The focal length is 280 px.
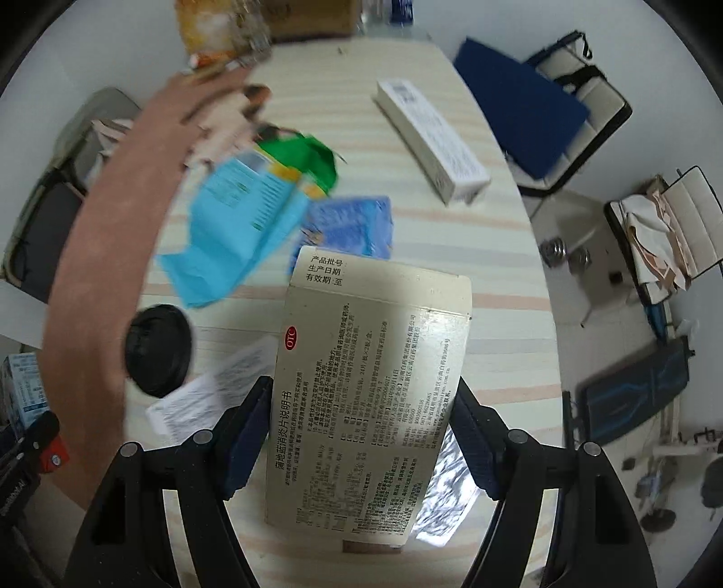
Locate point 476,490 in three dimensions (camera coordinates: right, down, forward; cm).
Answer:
(9.7, 15.1, 18.0)

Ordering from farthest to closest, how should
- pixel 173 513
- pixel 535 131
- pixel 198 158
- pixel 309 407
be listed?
1. pixel 535 131
2. pixel 198 158
3. pixel 173 513
4. pixel 309 407

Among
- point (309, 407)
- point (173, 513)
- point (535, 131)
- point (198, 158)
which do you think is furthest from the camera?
point (535, 131)

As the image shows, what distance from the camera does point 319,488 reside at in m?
0.106

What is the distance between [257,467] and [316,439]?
0.418ft

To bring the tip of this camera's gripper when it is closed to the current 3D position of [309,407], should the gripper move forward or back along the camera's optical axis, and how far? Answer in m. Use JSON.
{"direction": "back", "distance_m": 0.023}

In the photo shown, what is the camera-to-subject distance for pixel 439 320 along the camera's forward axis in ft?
0.360

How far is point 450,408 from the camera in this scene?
10.6 centimetres

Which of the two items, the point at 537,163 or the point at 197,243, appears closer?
the point at 197,243

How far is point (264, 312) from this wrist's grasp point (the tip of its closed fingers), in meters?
0.132

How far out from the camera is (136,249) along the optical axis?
24.8cm

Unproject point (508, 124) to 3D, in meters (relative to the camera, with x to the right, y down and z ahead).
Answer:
(0.445, -0.545, 0.612)

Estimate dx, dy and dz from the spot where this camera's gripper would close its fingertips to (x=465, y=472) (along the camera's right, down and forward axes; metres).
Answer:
(0.085, 0.097, 0.056)

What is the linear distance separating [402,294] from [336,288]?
0.085ft

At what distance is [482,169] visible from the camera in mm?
238

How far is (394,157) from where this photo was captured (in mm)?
283

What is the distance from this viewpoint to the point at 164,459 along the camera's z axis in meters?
0.064

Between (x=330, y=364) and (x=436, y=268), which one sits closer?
(x=330, y=364)

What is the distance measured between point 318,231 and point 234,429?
190 millimetres

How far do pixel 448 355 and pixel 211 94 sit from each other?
0.587 metres

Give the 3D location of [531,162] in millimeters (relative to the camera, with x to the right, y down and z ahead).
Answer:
(518, -436, 637)

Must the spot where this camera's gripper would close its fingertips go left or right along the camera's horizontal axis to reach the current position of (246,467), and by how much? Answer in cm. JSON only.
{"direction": "left", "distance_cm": 4.0}

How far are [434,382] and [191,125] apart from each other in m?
0.497

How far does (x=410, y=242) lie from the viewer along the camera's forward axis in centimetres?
24.7

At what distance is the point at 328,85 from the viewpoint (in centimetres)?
34.1

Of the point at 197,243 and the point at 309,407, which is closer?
the point at 309,407

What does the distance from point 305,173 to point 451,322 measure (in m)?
0.204
